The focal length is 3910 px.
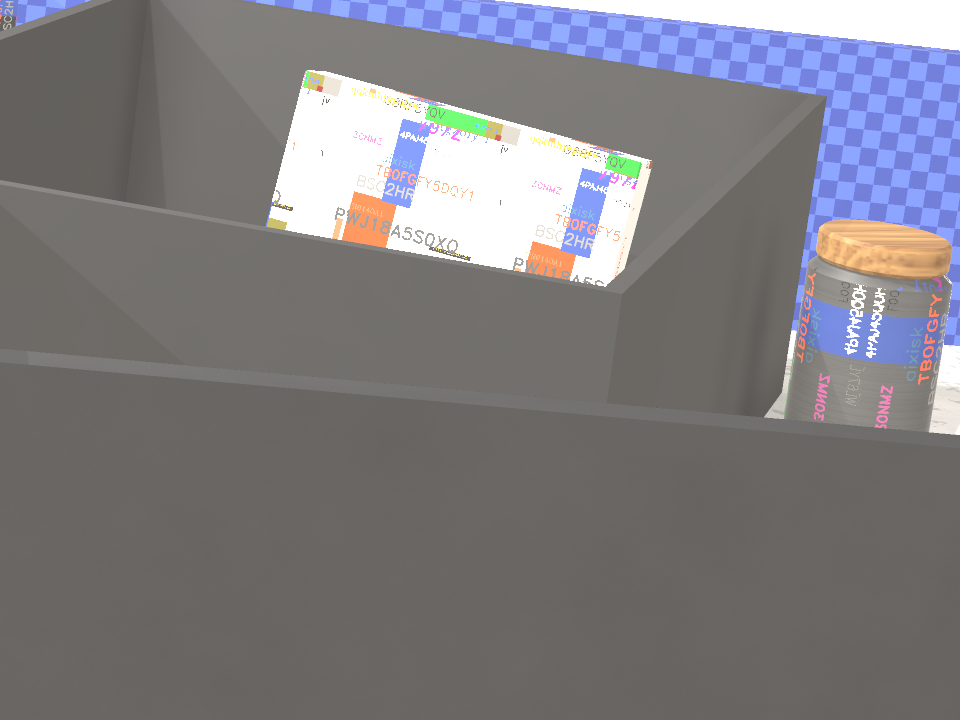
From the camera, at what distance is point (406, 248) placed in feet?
6.58

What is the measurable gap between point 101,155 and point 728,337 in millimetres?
437

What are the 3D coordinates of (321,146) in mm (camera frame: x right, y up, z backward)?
(-82, 110, -2012)

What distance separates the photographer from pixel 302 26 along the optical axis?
2209mm

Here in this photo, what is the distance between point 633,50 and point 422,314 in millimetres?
934

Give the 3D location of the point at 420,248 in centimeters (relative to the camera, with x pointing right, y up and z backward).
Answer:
(-3.1, 5.7, -200.5)

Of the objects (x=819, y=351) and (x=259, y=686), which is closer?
(x=259, y=686)

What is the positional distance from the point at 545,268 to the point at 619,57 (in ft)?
1.79

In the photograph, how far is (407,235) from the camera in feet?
6.58

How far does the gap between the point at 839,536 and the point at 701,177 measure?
2.437 feet

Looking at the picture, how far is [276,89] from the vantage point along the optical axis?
2.22 m

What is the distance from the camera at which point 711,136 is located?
7.116 ft

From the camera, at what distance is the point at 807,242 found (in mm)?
2564

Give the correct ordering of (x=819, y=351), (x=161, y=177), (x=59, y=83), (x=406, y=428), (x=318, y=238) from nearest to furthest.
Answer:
(x=406, y=428)
(x=318, y=238)
(x=819, y=351)
(x=59, y=83)
(x=161, y=177)

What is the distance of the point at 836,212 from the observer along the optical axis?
100.86 inches

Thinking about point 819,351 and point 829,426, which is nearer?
point 829,426

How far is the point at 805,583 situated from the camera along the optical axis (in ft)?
4.77
